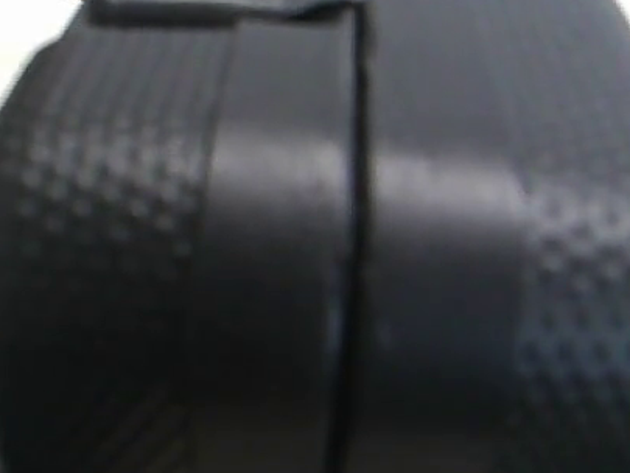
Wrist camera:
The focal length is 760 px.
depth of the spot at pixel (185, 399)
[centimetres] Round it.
5 cm.
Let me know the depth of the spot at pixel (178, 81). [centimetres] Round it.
5 cm.
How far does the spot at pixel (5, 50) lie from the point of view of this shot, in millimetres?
437 mm.
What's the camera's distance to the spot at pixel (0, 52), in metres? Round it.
0.43 m.
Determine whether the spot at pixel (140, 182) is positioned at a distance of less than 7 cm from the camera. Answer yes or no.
Yes.
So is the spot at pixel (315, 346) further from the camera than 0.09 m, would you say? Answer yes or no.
No.
